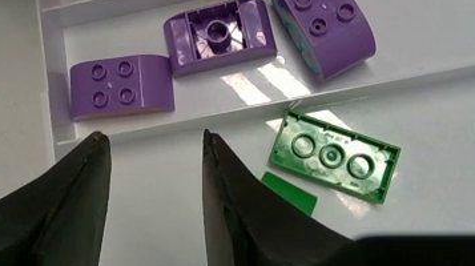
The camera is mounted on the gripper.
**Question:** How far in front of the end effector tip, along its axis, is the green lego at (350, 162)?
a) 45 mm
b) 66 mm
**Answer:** b)

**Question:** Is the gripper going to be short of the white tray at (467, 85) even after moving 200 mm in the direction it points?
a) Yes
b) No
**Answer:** b)

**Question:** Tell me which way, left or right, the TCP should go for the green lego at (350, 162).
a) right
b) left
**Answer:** a)

